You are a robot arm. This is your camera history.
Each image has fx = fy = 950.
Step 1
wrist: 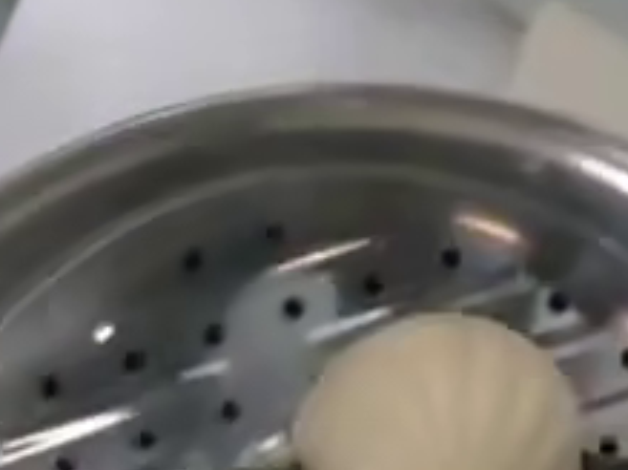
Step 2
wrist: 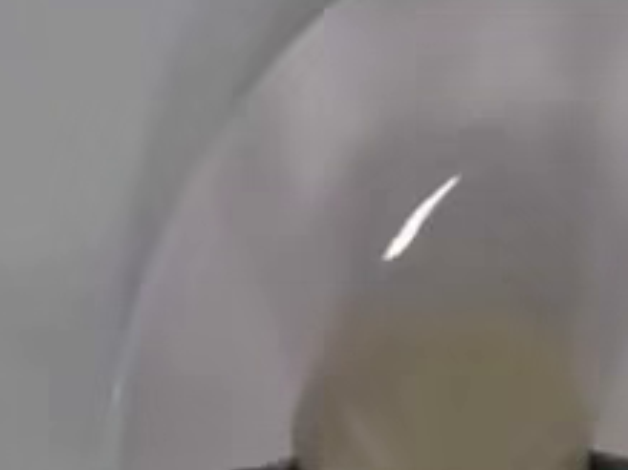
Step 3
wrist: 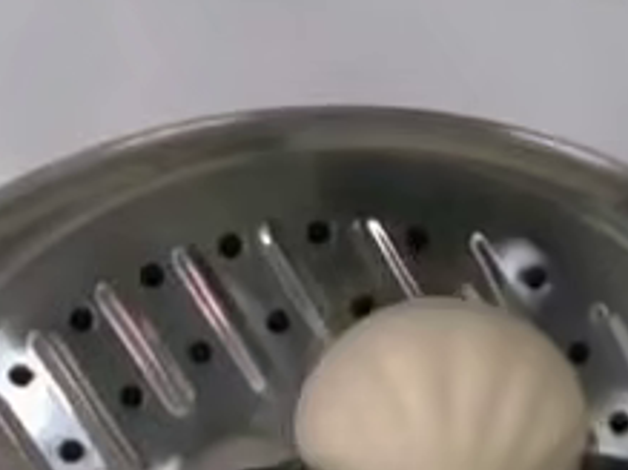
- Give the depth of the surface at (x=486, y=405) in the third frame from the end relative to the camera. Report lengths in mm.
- The z-distance from the camera to the surface at (x=486, y=405) in the third frame from the end is 222 mm.
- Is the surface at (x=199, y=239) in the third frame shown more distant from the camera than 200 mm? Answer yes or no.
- Yes
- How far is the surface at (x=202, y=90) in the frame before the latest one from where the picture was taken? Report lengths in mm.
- The photo places the surface at (x=202, y=90) in the frame before the latest one at a depth of 266 mm.
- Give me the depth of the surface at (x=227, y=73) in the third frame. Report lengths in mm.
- The camera's distance to the surface at (x=227, y=73) in the third frame comes out to 414 mm.
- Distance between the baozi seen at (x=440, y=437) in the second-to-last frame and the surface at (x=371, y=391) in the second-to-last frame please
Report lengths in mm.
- A string stretched from the baozi seen at (x=440, y=437) in the second-to-last frame to the surface at (x=371, y=391) in the second-to-last frame would measure 20 mm.
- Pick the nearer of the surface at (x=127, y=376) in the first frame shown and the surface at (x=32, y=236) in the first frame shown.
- Weighing the surface at (x=127, y=376) in the first frame shown against the surface at (x=32, y=236) in the first frame shown for camera distance, the nearer is the surface at (x=32, y=236) in the first frame shown.
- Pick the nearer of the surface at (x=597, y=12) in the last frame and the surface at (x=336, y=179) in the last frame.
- Looking at the surface at (x=597, y=12) in the last frame and the surface at (x=336, y=179) in the last frame, what sits nearer the lens is the surface at (x=336, y=179) in the last frame.
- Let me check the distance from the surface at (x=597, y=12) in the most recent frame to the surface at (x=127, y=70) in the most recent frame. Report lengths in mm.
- distance from the surface at (x=597, y=12) in the most recent frame to the surface at (x=127, y=70) in the most recent frame is roughly 205 mm
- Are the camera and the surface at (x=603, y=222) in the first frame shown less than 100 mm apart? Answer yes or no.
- No
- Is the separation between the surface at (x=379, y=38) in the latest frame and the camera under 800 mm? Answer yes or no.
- Yes
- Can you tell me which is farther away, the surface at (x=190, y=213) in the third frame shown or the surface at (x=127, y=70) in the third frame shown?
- Seen from the camera, of the surface at (x=190, y=213) in the third frame shown and the surface at (x=127, y=70) in the third frame shown the further one is the surface at (x=127, y=70) in the third frame shown.
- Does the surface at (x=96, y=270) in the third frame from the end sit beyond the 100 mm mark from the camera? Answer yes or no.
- Yes
